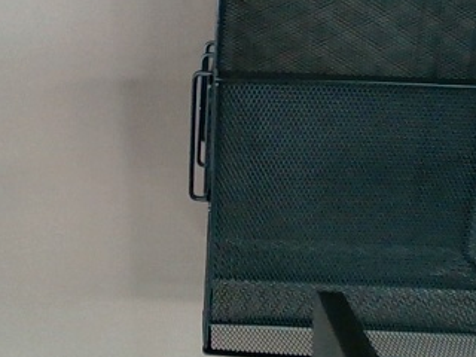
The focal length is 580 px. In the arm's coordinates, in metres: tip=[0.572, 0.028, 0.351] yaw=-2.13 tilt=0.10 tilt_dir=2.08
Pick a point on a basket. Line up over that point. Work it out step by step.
Basket: at (400, 124)
Spot straight below the gripper: (191, 81)
Gap right in the image ≈ 0.185 m
Gap up in the image ≈ -0.038 m
Image right, in the arm's axes = (cos(yaw), sin(yaw)) = (cos(-2.13), sin(-2.13)) = (-0.531, -0.848)
Image up, in the arm's axes = (-sin(yaw), cos(yaw)) = (0.848, -0.531)
Move = gap right × image right + gap up × image up = 0.185 × (-0.531, -0.848) + (-0.038) × (0.848, -0.531) = (-0.130, -0.137) m
Goal = tip + move = (0.572, 0.028) + (-0.130, -0.137) = (0.442, -0.109) m
Length of the move = √((-0.130)² + (-0.137)²) = 0.189 m
Lined up before moving (within 0.02 m)? 0.189 ≥ 0.02, so no
